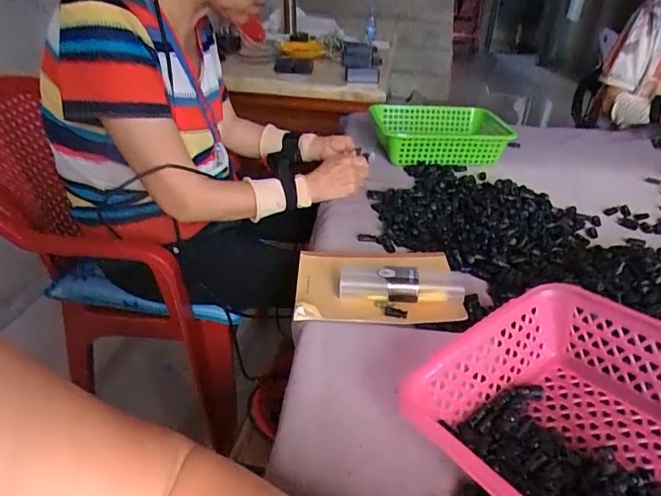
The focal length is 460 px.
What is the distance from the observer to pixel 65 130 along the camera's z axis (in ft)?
2.385

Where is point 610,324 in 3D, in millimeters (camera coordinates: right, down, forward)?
(257, 70, 402)

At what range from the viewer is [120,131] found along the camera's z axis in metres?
0.656

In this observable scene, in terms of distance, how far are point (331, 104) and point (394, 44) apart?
0.565 m

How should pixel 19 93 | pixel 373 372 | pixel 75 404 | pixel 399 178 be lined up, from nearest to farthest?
pixel 75 404 → pixel 373 372 → pixel 19 93 → pixel 399 178

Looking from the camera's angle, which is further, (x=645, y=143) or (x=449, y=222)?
(x=645, y=143)

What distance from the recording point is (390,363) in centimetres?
46.0

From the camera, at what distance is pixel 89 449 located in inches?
10.65

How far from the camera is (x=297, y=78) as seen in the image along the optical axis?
64.09 inches

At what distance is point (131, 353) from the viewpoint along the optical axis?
0.857 metres

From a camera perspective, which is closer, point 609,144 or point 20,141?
point 20,141

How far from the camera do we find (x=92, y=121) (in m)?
0.678

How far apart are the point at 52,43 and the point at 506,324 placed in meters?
0.744

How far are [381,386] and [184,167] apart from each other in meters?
0.425

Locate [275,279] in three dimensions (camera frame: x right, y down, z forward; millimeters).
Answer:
(-97, 56, 832)

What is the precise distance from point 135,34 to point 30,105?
0.205 meters

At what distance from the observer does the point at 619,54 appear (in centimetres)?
113.3

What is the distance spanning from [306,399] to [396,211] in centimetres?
40.4

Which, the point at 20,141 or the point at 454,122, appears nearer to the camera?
the point at 20,141

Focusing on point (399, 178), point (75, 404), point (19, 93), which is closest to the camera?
point (75, 404)

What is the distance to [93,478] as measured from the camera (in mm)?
267

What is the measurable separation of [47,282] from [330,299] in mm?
533

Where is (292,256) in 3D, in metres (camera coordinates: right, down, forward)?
(-0.066, 0.015, 0.822)
